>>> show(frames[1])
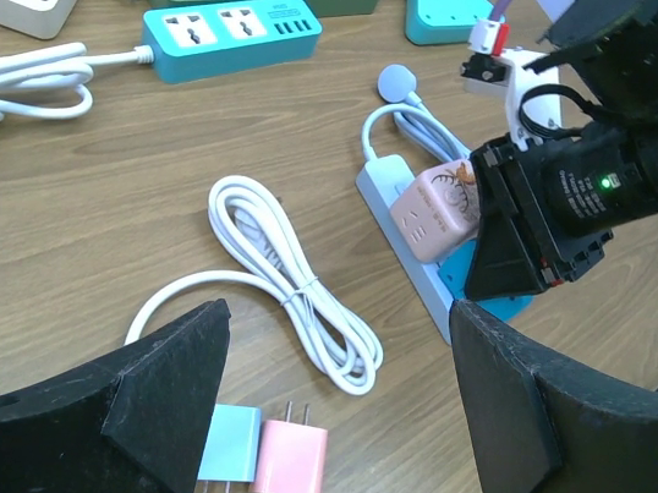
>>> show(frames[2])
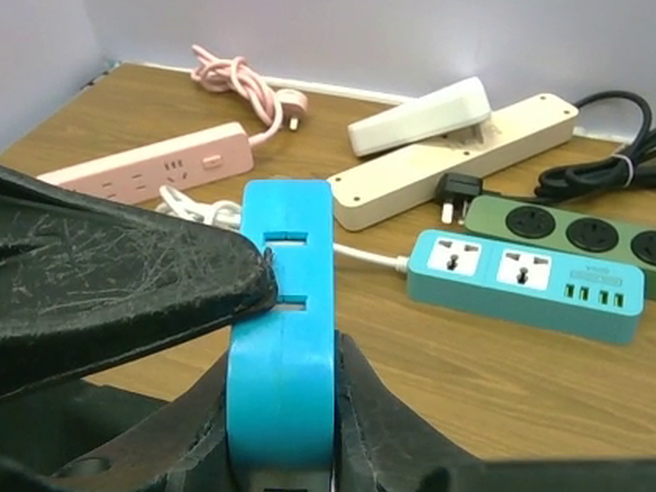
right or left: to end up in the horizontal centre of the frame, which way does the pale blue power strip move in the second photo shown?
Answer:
left
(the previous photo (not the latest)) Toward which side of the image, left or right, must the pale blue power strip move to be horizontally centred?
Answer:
right
